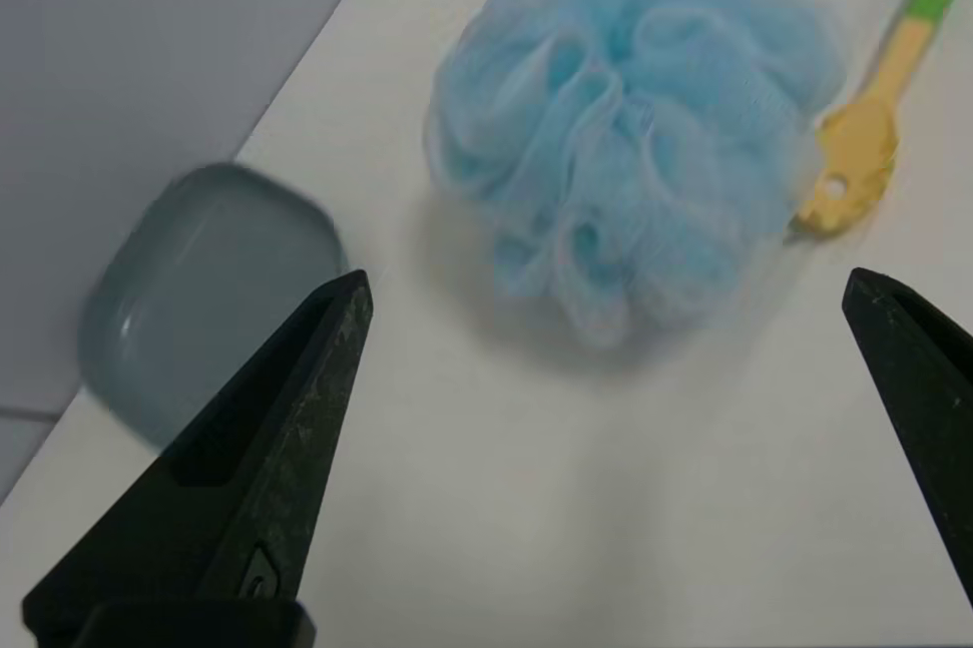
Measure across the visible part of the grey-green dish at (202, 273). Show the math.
Real size ≈ 15.5 cm
Edges: (89, 392), (293, 192)
Apparent size = √((293 - 89)² + (392 - 192)²) = 286 px
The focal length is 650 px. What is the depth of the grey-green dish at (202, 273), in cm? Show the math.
Distance = focal length × real size / apparent size = 650 × 15.5 / 286 = 35.2 cm
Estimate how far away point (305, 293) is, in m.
0.322
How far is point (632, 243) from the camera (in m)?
0.193
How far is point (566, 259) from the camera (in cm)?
20.4
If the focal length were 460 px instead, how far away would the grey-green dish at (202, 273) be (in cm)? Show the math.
Distance = focal length × real size / apparent size = 460 × 15.5 / 286 = 24.9 cm
